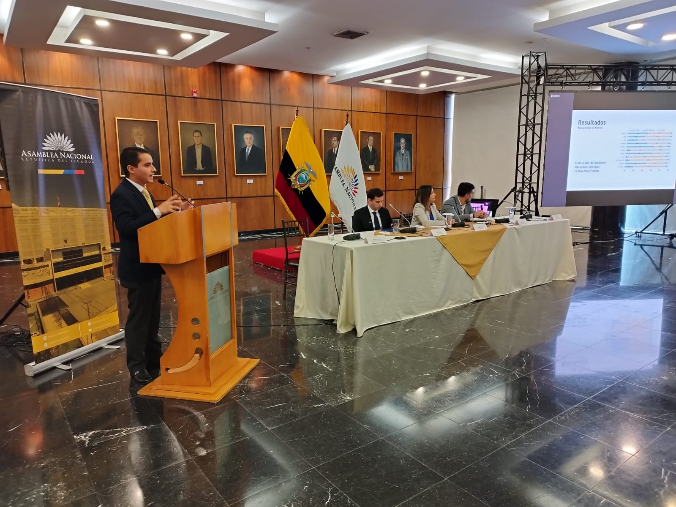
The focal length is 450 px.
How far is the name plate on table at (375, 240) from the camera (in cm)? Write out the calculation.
Edges: (364, 239), (387, 238)
Real span: about 20.2 cm
Span in pixels = sqrt((387 - 364)^2 + (239 - 238)^2) = 23 px
Depth = focal length * real span / span in pixels = 450 * 20.2 / 23 = 395.2 cm
